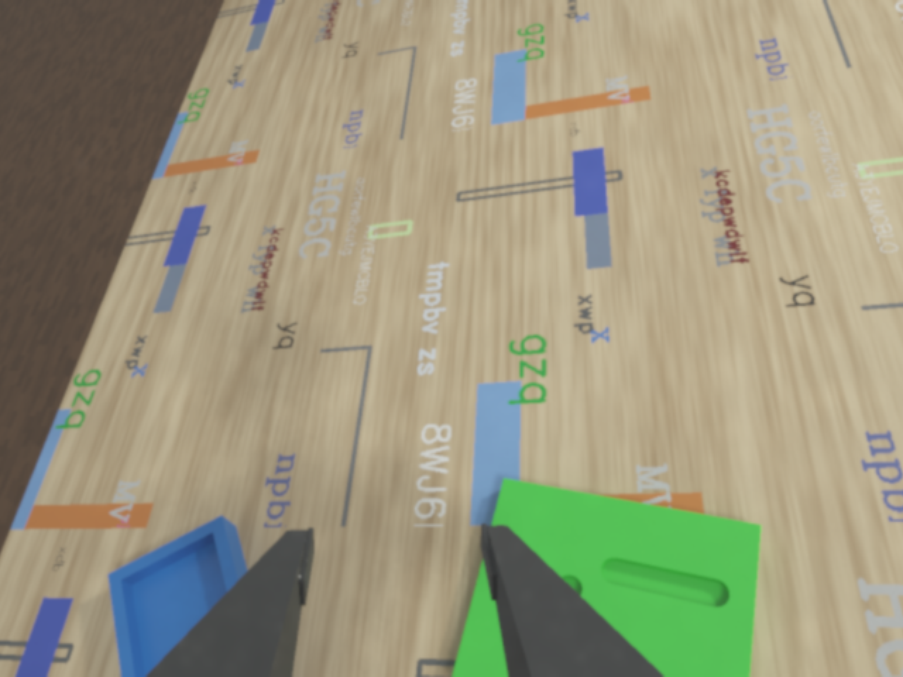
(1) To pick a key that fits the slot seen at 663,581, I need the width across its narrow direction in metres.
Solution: 0.01 metres
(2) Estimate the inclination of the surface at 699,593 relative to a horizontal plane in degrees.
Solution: 0 degrees
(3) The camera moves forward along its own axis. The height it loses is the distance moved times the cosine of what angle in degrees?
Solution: 37 degrees
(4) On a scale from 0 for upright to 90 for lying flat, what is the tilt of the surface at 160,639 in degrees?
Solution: 90 degrees
